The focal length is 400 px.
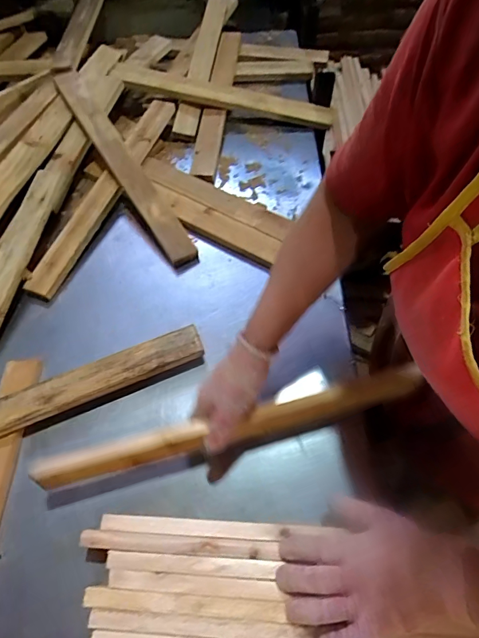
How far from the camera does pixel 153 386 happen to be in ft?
2.017

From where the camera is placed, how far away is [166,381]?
0.619m

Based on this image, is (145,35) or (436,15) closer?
(436,15)

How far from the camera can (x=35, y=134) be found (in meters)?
0.821

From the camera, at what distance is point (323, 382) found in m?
0.615

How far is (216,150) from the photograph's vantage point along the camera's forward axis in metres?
0.889

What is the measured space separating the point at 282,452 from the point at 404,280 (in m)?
0.322

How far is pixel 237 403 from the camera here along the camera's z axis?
0.475 meters

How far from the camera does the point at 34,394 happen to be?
1.905ft

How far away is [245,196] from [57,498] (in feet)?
2.035

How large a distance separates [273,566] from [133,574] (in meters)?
0.158

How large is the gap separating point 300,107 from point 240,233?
1.316ft

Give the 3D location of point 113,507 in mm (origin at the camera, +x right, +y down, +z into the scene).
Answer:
(-167, 249, 531)

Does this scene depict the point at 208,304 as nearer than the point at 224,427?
No

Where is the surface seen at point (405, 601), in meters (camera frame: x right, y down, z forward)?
(0.162, 0.276, 0.391)

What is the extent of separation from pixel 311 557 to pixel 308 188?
2.143 ft

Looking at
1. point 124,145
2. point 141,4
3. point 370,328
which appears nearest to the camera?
point 124,145

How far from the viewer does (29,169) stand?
0.793m

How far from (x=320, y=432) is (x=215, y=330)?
0.231 metres

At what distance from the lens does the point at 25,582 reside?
0.499 meters

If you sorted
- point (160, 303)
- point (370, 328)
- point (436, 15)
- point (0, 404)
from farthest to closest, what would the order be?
point (370, 328), point (160, 303), point (0, 404), point (436, 15)

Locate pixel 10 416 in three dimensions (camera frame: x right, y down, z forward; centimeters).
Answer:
(-32.5, 13.8, 56.8)

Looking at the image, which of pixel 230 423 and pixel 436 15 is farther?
pixel 230 423
